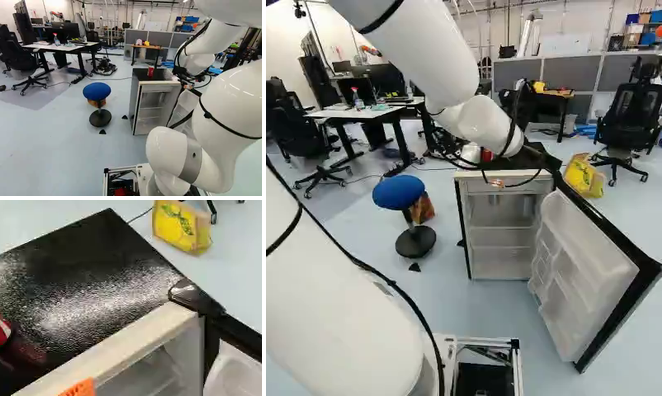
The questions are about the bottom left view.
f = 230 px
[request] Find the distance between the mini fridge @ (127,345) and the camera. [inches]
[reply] 13.9
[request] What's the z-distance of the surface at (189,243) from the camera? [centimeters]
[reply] 161.7
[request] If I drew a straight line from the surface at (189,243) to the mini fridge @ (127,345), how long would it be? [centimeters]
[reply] 140.1
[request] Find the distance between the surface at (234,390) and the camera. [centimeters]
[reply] 37.2
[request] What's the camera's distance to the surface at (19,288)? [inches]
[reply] 19.9
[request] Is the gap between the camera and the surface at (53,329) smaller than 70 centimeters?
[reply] yes
